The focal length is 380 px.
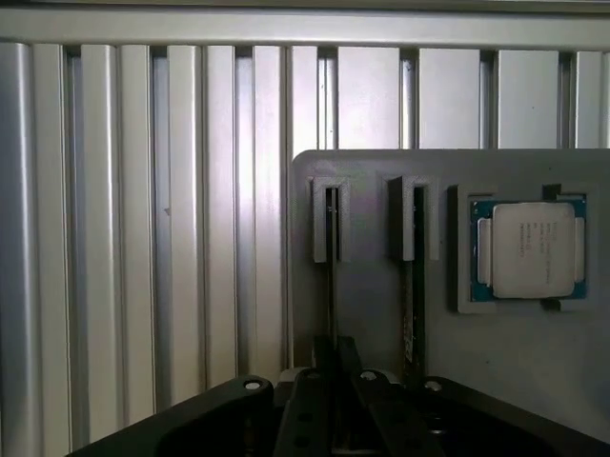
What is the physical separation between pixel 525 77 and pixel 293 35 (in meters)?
0.116

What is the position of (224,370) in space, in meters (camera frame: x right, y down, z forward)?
(-0.039, 0.067, 0.181)

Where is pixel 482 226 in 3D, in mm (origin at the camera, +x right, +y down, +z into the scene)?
(78, -3, 164)

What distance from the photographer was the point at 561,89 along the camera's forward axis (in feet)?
0.616

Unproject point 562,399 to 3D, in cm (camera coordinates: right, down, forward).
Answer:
(12.5, 8.0, 17.9)

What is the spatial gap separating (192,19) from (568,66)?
0.189m

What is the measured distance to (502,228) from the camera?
163 mm

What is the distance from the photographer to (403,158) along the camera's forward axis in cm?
17.5

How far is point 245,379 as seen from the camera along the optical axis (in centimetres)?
10.2

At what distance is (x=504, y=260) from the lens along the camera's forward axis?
16.3 centimetres

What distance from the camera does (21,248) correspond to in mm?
176

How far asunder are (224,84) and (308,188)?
6.5 centimetres

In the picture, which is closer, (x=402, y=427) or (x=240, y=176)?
(x=402, y=427)

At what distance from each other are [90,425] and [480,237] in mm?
202

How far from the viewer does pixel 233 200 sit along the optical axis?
0.181m

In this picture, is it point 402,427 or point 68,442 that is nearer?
point 402,427

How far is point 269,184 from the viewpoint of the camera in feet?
0.593

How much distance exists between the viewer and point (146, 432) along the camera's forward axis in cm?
7.8

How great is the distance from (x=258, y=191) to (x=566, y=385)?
175mm

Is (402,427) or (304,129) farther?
(304,129)

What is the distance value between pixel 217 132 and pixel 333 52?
6.9cm
